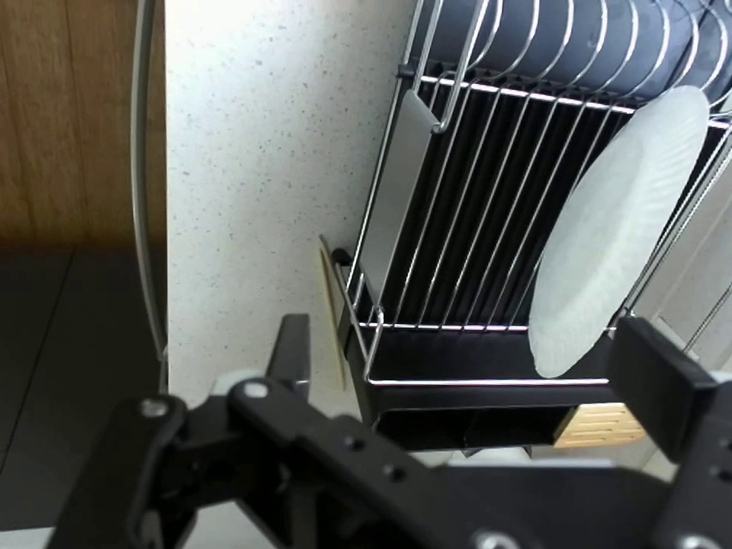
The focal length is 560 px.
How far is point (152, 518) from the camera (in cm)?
8.3
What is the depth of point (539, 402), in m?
0.495
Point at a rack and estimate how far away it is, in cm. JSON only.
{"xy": [472, 205], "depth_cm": 47.3}
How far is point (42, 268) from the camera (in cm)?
134.8
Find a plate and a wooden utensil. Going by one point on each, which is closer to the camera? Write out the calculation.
Plate: at (614, 236), depth ≈ 34.0 cm
Wooden utensil: at (598, 425), depth ≈ 53.1 cm
Compare the depths: 34.0 < 53.1
Answer: plate
